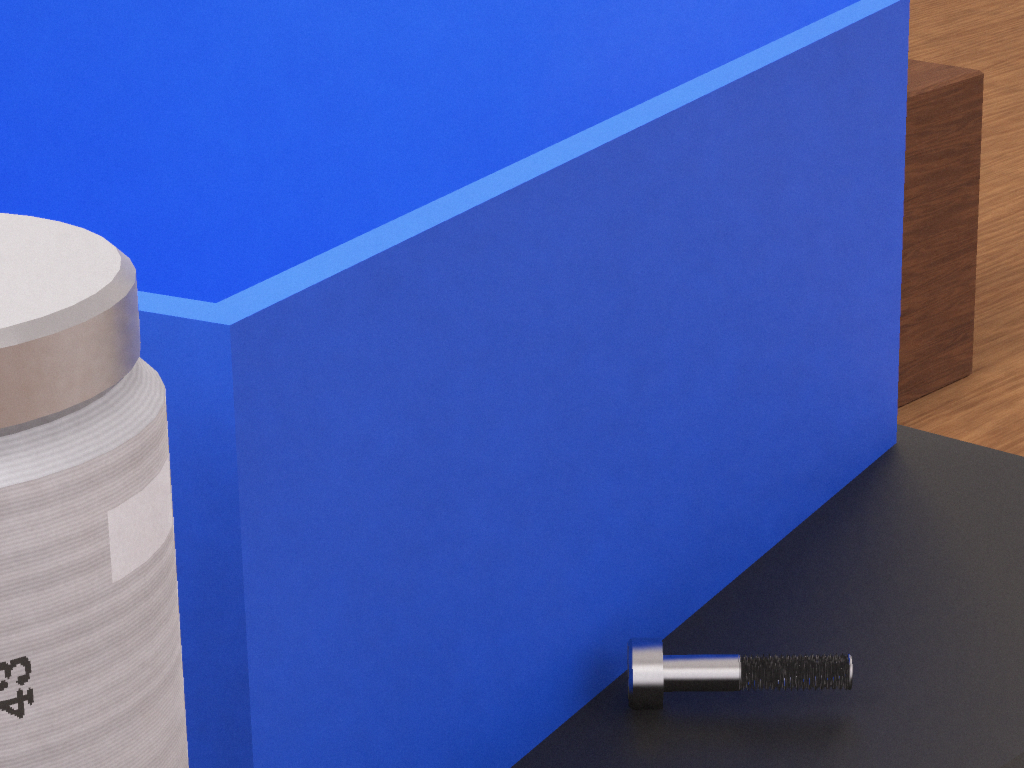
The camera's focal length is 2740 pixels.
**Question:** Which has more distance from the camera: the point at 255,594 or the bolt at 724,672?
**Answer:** The bolt at 724,672

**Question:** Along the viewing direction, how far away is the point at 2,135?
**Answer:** 83.8 cm

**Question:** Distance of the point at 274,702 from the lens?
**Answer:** 47.2 cm

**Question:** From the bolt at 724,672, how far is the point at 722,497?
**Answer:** 6.7 cm

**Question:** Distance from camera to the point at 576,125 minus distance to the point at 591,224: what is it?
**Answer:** 18.6 cm

